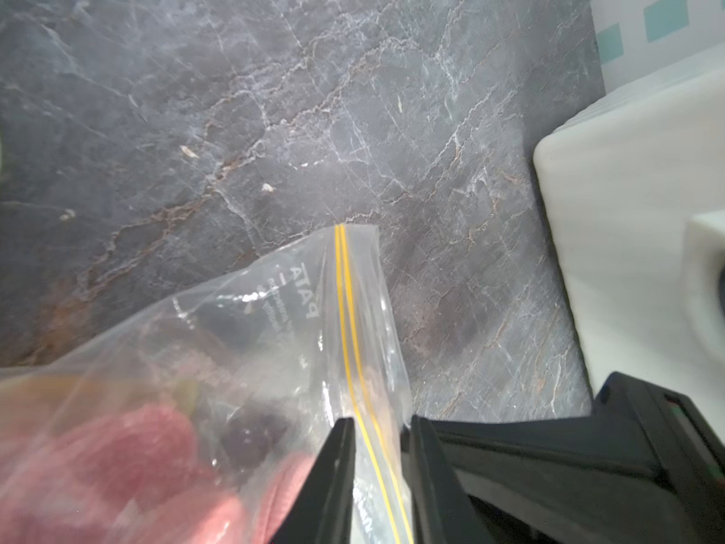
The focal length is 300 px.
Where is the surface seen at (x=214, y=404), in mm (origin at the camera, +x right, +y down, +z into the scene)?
(-54, 46, 118)

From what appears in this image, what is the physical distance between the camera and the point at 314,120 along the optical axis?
0.139 m

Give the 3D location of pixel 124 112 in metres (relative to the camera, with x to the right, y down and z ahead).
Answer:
(-0.080, -0.051, 0.107)

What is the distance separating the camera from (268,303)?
12.8 centimetres

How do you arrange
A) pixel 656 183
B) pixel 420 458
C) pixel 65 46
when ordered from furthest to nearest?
pixel 656 183, pixel 65 46, pixel 420 458

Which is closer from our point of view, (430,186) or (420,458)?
(420,458)

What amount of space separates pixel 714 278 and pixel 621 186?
0.151 meters

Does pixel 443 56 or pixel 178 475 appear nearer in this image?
pixel 178 475

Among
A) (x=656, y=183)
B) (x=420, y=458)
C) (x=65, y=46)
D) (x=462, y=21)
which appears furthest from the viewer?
(x=462, y=21)

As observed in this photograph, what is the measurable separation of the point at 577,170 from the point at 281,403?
22.3 centimetres

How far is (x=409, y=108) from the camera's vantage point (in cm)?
16.6

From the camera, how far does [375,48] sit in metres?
0.154

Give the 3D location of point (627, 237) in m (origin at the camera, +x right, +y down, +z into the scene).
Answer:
(0.173, -0.021, 0.188)

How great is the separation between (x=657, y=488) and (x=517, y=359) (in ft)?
0.496

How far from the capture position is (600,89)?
28.0 cm

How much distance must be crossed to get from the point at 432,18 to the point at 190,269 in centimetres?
18.1

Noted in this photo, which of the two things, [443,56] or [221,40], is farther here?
[443,56]

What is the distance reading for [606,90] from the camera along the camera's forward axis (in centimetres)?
28.7

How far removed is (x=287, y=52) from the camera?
0.433 ft

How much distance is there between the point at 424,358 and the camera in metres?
0.178

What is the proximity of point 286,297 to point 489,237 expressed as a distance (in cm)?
14.3

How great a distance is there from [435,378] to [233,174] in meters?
0.147

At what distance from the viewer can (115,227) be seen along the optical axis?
0.107 metres
